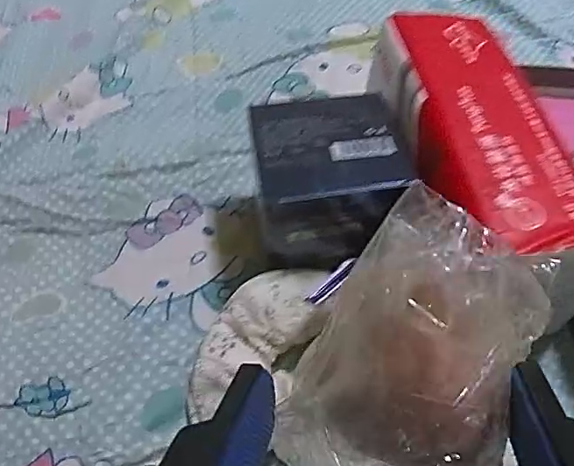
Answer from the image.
Input: Which one is less deep in the scene, the spot at (354, 144) or the spot at (200, 429)?
Output: the spot at (200, 429)
Input: What depth does the camera see the spot at (175, 318) at?
Output: 26.7 cm
Input: Depth estimate for the spot at (286, 81), please.
Output: 38.1 cm
Input: Is the gap between the camera and the spot at (406, 411) smaller than 20 cm?
Output: yep
Input: Where along the depth axis is the spot at (421, 43), counting from the camera?
Output: 27.7 cm
Input: Looking at this photo, what's the depth of the spot at (552, 131)?
Output: 24.2 cm
Input: I'd like to know the distance between the spot at (354, 144) and the spot at (286, 81).
Output: 14.4 cm
